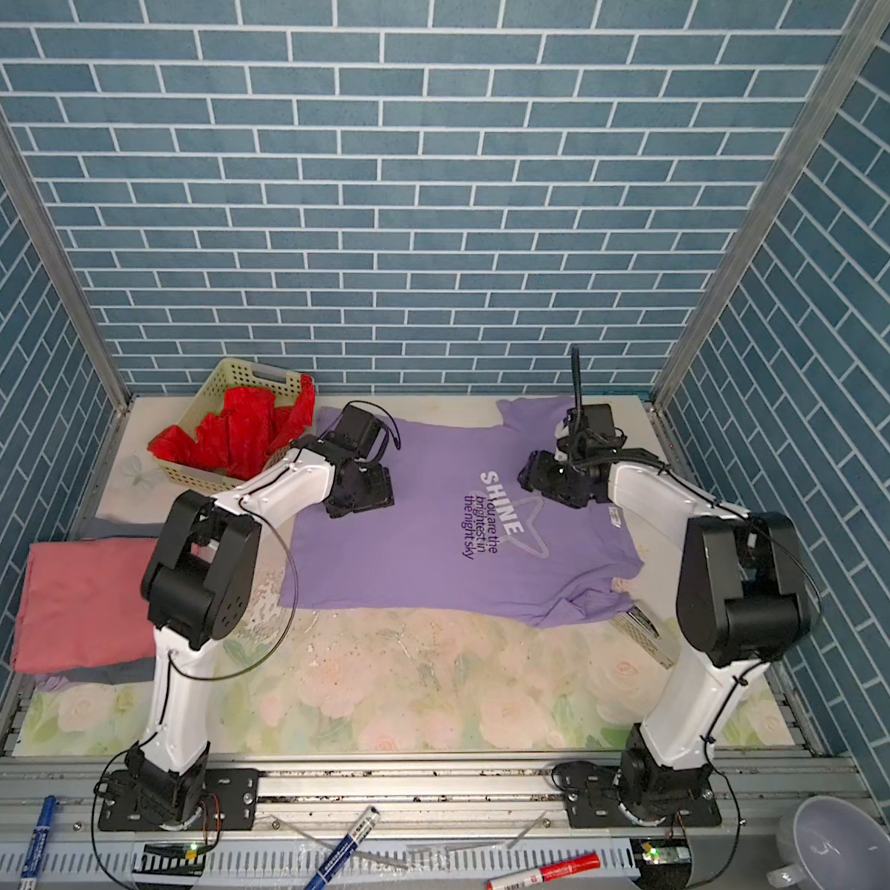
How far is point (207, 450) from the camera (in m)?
1.116
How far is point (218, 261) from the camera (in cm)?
102.9
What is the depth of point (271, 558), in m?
0.990
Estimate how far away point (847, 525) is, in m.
0.792
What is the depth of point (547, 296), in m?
1.089
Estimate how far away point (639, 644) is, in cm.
89.0
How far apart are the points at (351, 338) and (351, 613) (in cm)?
54.9
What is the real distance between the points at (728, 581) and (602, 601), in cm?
44.0
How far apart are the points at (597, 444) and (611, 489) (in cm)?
10.0
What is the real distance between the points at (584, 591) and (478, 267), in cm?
59.8
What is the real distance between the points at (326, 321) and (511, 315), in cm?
36.9
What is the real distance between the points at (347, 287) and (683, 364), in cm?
73.2
